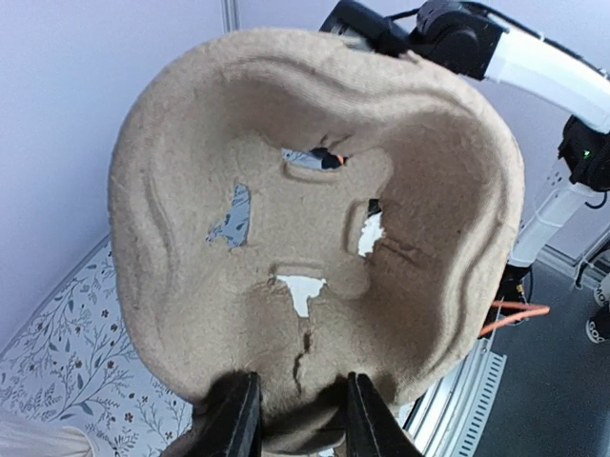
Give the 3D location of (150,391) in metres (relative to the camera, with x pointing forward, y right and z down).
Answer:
(0.459, -0.257, 0.284)

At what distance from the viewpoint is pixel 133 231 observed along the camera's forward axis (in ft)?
0.219

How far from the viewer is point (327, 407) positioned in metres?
0.093

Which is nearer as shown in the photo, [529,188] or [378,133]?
[378,133]

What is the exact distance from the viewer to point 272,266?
118 mm

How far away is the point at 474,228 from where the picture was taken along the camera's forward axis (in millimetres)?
79

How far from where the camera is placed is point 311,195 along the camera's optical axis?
11.0cm

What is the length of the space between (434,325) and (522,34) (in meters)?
0.282

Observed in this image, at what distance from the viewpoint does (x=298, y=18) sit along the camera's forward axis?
2.059 feet

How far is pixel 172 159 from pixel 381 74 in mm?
50

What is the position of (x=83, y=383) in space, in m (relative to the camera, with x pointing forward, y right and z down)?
(0.451, -0.400, 0.291)

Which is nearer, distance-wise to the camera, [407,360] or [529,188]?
[407,360]

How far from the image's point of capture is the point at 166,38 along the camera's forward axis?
58.2 centimetres

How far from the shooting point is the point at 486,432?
41.0 cm

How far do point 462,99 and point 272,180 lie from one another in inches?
2.53

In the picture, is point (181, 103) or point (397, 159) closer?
point (181, 103)

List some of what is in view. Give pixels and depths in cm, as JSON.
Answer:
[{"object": "carrier", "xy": [315, 219], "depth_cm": 11.4}]

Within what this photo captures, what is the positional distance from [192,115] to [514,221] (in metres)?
0.086
